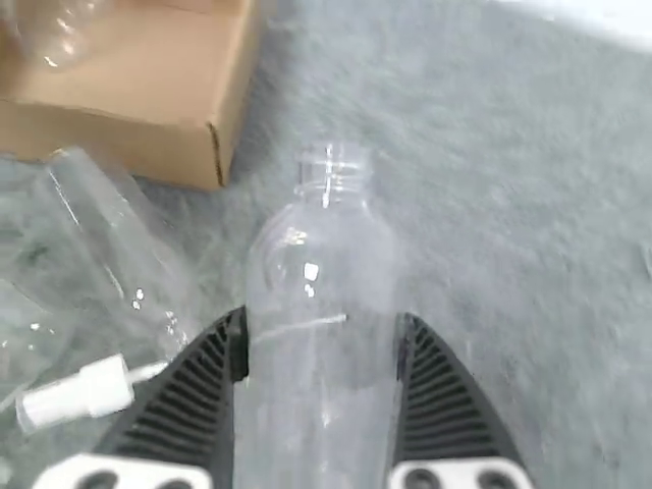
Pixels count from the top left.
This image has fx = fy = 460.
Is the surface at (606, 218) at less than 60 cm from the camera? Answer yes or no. yes
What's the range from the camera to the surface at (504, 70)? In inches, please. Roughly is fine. 14 in
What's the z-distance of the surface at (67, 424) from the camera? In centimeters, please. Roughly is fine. 20 cm
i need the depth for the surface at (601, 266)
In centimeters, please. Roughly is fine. 28 cm
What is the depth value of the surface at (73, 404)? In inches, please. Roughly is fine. 7 in
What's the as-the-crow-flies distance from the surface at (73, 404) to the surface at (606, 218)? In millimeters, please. 313 mm
